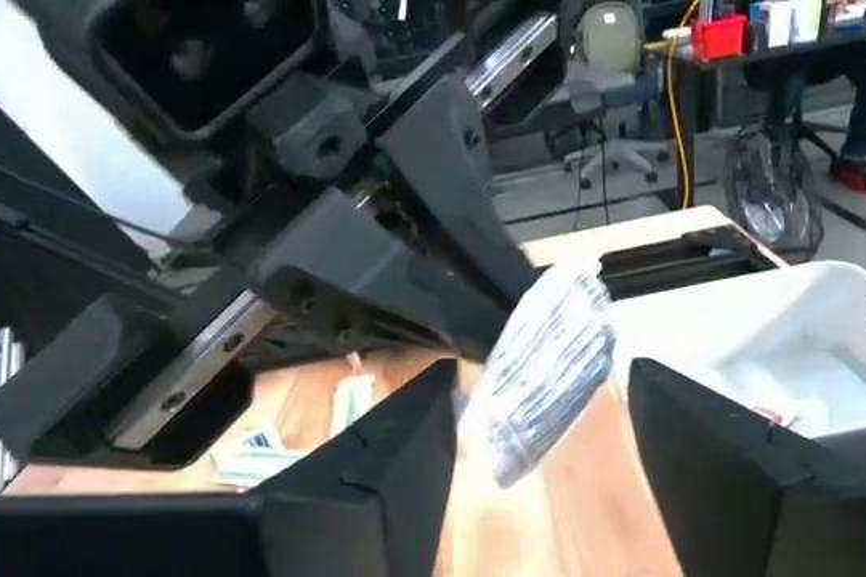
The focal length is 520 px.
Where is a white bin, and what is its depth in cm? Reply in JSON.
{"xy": [772, 334], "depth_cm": 41.2}
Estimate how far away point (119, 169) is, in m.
2.84
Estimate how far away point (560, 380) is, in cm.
9.7
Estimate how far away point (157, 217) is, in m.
3.01
